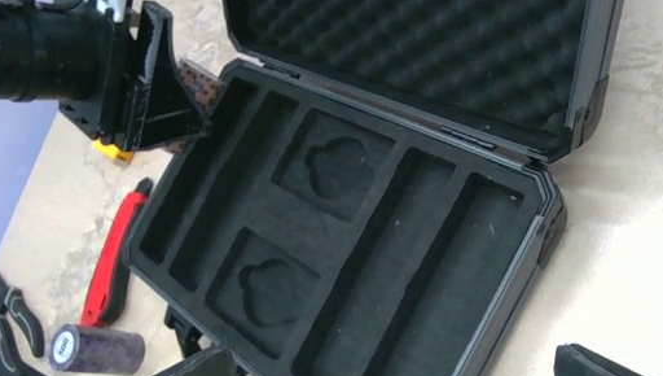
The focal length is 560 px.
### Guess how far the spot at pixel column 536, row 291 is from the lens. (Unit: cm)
35.4 centimetres

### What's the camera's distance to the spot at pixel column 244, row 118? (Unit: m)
0.491 metres

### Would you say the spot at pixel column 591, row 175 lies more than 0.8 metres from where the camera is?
No

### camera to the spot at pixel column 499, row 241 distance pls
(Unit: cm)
34.9 centimetres

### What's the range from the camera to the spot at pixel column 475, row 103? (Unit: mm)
366 millimetres

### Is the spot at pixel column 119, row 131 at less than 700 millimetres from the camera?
Yes

